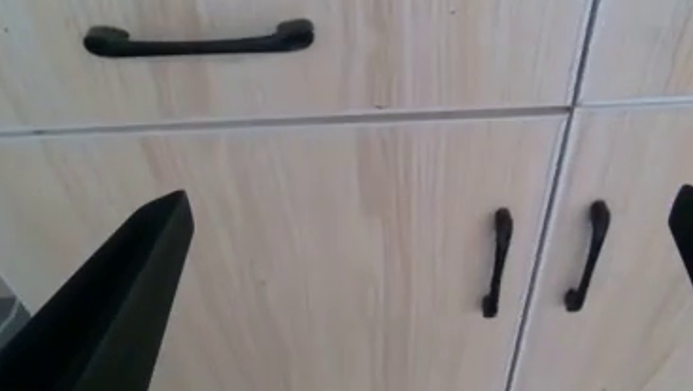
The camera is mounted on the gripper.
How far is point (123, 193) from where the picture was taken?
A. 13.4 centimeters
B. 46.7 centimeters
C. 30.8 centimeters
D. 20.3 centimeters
B. 46.7 centimeters

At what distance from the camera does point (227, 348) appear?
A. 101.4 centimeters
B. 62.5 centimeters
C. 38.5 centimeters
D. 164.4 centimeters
B. 62.5 centimeters

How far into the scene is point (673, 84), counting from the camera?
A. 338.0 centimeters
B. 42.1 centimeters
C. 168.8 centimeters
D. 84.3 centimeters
B. 42.1 centimeters

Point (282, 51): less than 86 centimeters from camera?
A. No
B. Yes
B. Yes

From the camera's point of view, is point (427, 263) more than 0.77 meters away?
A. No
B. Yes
A. No

